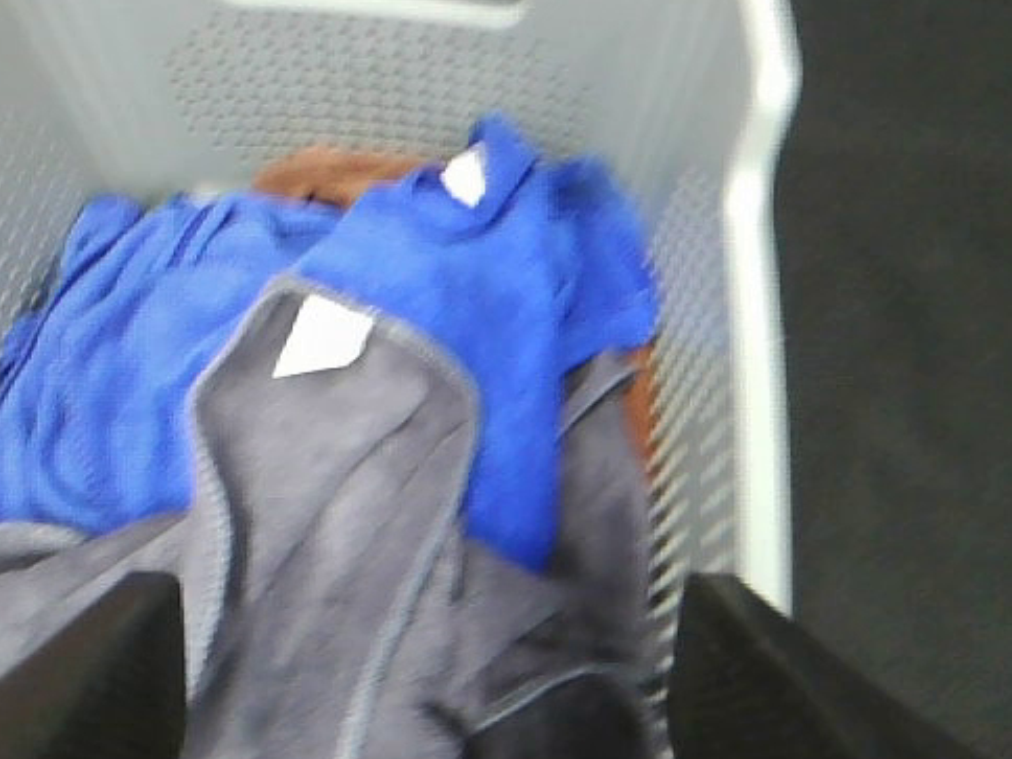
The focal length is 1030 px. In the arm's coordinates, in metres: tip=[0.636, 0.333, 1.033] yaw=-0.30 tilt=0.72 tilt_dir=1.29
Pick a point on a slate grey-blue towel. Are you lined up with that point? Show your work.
Slate grey-blue towel: pixel (360, 655)
Going straight down, the gripper lands at: (421, 720)
Offset right in the image ≈ -0.019 m
Offset up in the image ≈ 0.018 m
Image right, in the arm's axes = (cos(yaw), sin(yaw)) = (cos(-0.30), sin(-0.30)) = (0.955, -0.296)
Image up, in the arm's axes = (-sin(yaw), cos(yaw)) = (0.296, 0.955)
Move = offset right × image right + offset up × image up = -0.019 × (0.955, -0.296) + 0.018 × (0.296, 0.955) = (-0.013, 0.023) m
Goal = tip + move = (0.636, 0.333) + (-0.013, 0.023) = (0.623, 0.356) m
Length of the move = √((-0.013)² + 0.023²) = 0.026 m
Lined up (within 0.02 m)? 0.026 ≥ 0.02, so no
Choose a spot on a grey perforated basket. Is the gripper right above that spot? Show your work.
Grey perforated basket: pixel (707, 172)
Going straight down, the gripper lands at: (421, 720)
Offset right in the image ≈ 0.091 m
Offset up in the image ≈ 0.170 m
Image right, in the arm's axes = (cos(yaw), sin(yaw)) = (cos(-0.30), sin(-0.30)) = (0.955, -0.296)
Image up, in the arm's axes = (-sin(yaw), cos(yaw)) = (0.296, 0.955)
Move = offset right × image right + offset up × image up = 0.091 × (0.955, -0.296) + 0.170 × (0.296, 0.955) = (0.137, 0.135) m
Goal = tip + move = (0.636, 0.333) + (0.137, 0.135) = (0.773, 0.468) m
Length of the move = √(0.137² + 0.135²) = 0.192 m
Lined up (within 0.02 m)? 0.192 ≥ 0.02, so no
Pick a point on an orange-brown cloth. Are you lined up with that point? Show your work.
Orange-brown cloth: pixel (333, 172)
Going straight down, the gripper lands at: (421, 720)
Offset right in the image ≈ -0.042 m
Offset up in the image ≈ 0.232 m
Image right, in the arm's axes = (cos(yaw), sin(yaw)) = (cos(-0.30), sin(-0.30)) = (0.955, -0.296)
Image up, in the arm's axes = (-sin(yaw), cos(yaw)) = (0.296, 0.955)
Move = offset right × image right + offset up × image up = -0.042 × (0.955, -0.296) + 0.232 × (0.296, 0.955) = (0.029, 0.234) m
Goal = tip + move = (0.636, 0.333) + (0.029, 0.234) = (0.665, 0.567) m
Length of the move = √(0.029² + 0.234²) = 0.236 m
Lined up (within 0.02 m)? 0.236 ≥ 0.02, so no
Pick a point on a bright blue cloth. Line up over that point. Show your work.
Bright blue cloth: pixel (456, 287)
Going straight down, the gripper lands at: (421, 720)
Offset right in the image ≈ 0.011 m
Offset up in the image ≈ 0.158 m
Image right, in the arm's axes = (cos(yaw), sin(yaw)) = (cos(-0.30), sin(-0.30)) = (0.955, -0.296)
Image up, in the arm's axes = (-sin(yaw), cos(yaw)) = (0.296, 0.955)
Move = offset right × image right + offset up × image up = 0.011 × (0.955, -0.296) + 0.158 × (0.296, 0.955) = (0.057, 0.148) m
Goal = tip + move = (0.636, 0.333) + (0.057, 0.148) = (0.693, 0.481) m
Length of the move = √(0.057² + 0.148²) = 0.159 m
Lined up before the move (within 0.02 m)? 0.159 ≥ 0.02, so no
